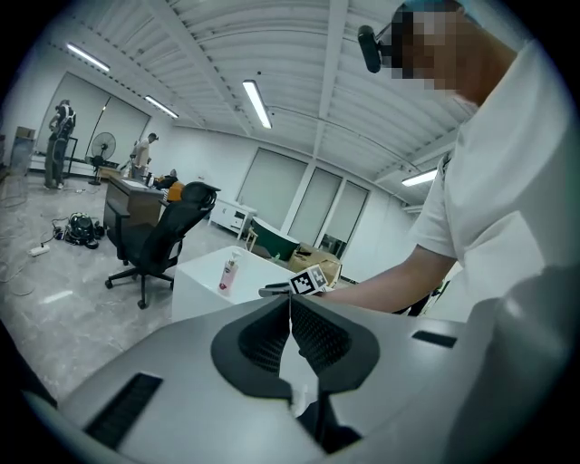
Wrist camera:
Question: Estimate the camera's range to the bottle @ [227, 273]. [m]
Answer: It's roughly 0.61 m from the lens.

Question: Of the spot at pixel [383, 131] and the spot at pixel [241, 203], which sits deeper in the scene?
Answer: the spot at pixel [241, 203]

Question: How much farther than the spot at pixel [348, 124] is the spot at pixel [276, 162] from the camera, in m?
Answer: Approximately 1.65 m.

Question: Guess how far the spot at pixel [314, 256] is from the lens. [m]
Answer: The depth is 2.50 m.

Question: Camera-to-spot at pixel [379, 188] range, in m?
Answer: The camera is 3.22 m from the spot at pixel [379, 188].

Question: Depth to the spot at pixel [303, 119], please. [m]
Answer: I'd say 2.17 m.

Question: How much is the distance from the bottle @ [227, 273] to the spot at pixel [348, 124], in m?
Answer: It comes to 2.69 m.

